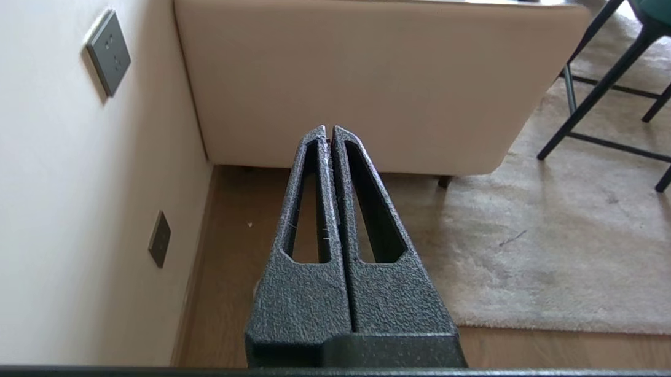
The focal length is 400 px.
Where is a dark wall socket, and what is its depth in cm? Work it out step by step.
Position in the image: (161, 233)
Opposite edges: (154, 261), (165, 217)
Apparent span = √((165 − 154)² + (261 − 217)²) = 45 px
Physical span ≈ 8.6 cm
Distance from the camera = focal length × physical span ÷ apparent span = 400 × 8.6 ÷ 45 = 76.4 cm
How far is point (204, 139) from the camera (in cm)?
108.1
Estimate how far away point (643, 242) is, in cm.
120.1
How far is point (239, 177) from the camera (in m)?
1.322
